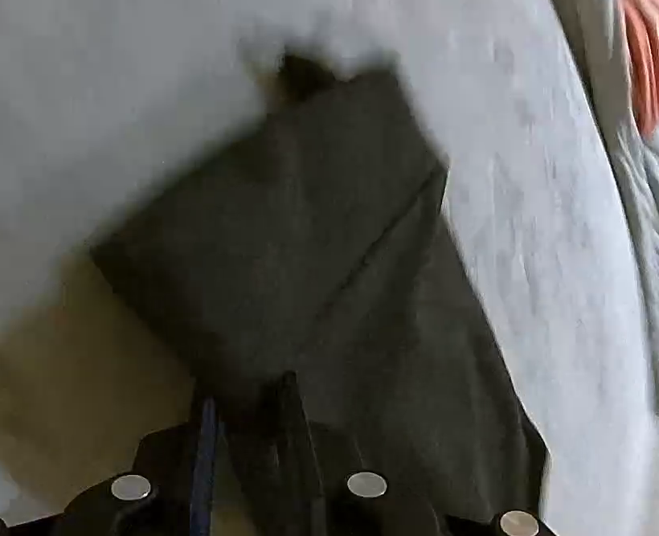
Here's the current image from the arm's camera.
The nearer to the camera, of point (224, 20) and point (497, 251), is point (224, 20).
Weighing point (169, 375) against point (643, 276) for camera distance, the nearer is point (169, 375).
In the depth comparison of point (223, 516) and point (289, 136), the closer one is point (223, 516).
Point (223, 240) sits 15.7cm from the camera.
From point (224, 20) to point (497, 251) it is 25.5cm.
